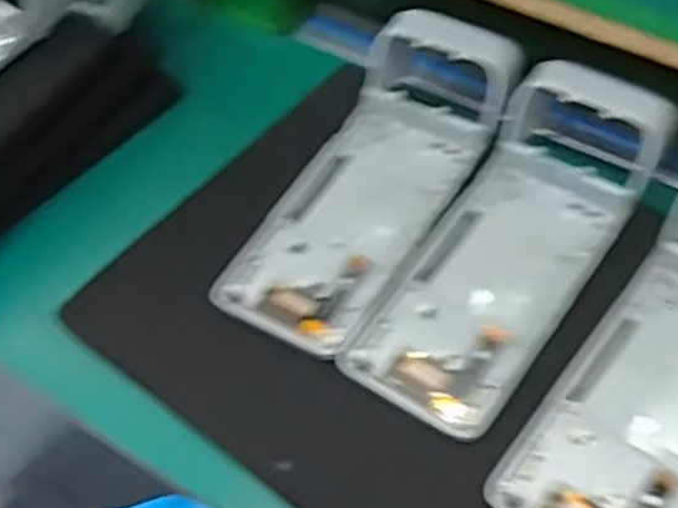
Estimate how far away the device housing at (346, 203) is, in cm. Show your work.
Endpoints: (481, 27), (275, 337)
Real span: about 21.1 cm
Apparent span = sqrt((481 - 275)^2 + (337 - 27)^2) = 372 px
Focal length: about 780 px
Depth = focal length * real span / apparent span = 780 * 21.1 / 372 = 44.2 cm
